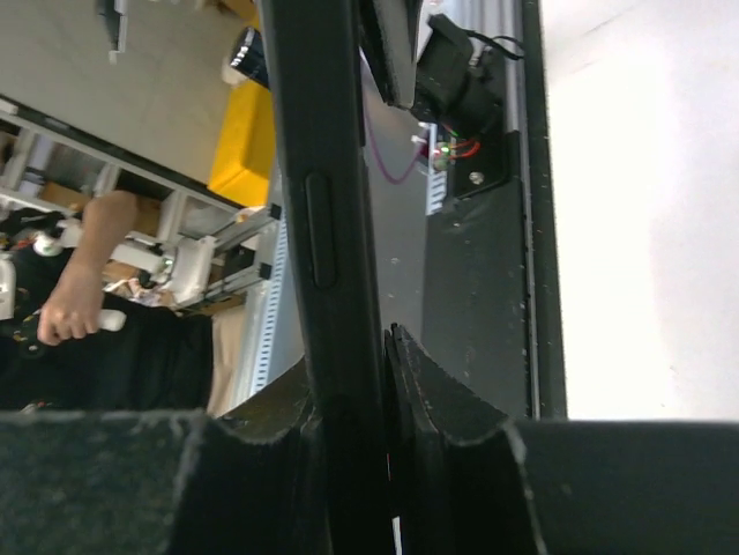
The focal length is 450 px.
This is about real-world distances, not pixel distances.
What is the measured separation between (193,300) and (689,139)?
90.7 centimetres

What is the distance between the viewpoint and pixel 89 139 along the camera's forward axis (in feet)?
6.93

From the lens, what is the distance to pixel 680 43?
38.1cm

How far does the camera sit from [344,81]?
6.4 centimetres

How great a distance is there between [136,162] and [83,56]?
1.649ft

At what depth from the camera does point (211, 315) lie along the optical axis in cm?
107.9

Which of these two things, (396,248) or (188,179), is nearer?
(396,248)

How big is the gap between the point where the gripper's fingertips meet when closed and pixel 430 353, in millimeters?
348

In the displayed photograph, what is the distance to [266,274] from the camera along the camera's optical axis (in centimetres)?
81.3

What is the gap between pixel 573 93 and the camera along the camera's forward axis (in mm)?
448

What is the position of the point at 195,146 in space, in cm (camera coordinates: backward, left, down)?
(-238.0, 93.5, -71.6)

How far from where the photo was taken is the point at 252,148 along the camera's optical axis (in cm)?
220.1

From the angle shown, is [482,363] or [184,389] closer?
[482,363]

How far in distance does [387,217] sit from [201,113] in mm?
2168

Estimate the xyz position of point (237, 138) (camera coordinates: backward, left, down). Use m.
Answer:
(-2.264, 0.678, -0.721)

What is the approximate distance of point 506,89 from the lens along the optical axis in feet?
1.68

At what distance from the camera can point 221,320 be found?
1043 mm

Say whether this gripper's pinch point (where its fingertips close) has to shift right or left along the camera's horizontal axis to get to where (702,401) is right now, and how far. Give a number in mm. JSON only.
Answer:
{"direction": "right", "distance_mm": 224}

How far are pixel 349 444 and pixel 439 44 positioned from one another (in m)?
0.43

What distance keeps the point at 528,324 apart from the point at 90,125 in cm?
234.3

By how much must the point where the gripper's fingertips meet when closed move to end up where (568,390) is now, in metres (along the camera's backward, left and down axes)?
(-0.218, -0.163, 0.072)

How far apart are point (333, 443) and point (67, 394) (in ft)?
3.30

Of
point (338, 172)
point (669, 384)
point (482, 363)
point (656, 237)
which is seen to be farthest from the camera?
point (482, 363)

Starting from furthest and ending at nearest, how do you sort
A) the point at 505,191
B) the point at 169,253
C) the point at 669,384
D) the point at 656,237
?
the point at 169,253, the point at 505,191, the point at 656,237, the point at 669,384

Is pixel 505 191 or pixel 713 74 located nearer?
pixel 713 74

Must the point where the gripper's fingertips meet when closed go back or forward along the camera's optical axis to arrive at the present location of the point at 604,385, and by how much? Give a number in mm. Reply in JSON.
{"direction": "forward", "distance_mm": 198}

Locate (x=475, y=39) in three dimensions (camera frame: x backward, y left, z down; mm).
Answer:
(-567, -132, -306)
